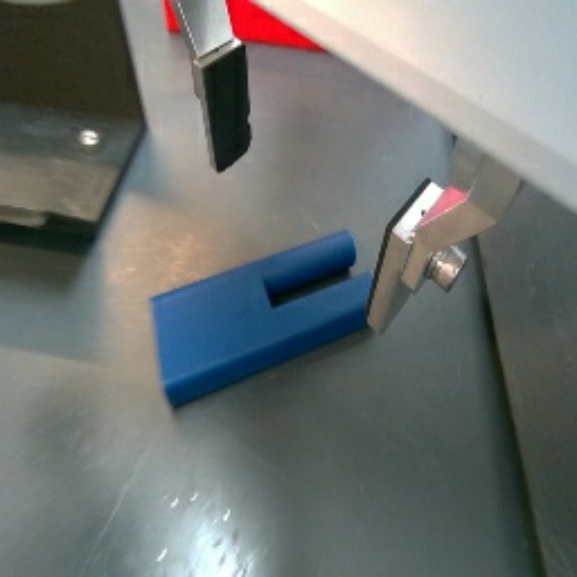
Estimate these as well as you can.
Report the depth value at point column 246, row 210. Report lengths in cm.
about 20.4 cm
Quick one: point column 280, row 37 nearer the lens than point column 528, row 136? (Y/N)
N
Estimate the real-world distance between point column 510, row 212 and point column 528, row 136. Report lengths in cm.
about 14.9 cm
